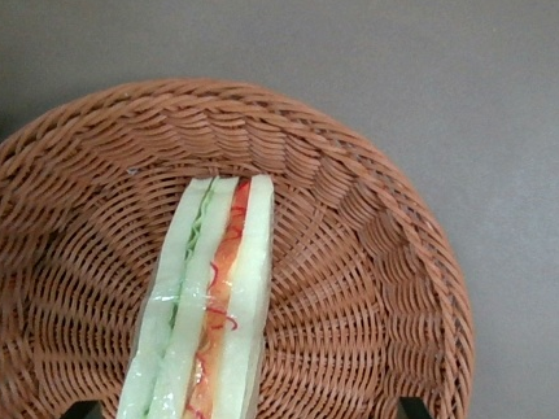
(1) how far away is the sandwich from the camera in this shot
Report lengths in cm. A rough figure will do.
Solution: Approx. 21cm.
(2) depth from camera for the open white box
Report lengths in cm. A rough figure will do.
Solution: Open white box not visible.
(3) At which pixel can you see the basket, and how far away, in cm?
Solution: <343, 187>, 26cm
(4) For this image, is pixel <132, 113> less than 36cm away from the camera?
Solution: Yes.
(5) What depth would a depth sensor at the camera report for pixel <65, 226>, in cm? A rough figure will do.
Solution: Approx. 30cm.
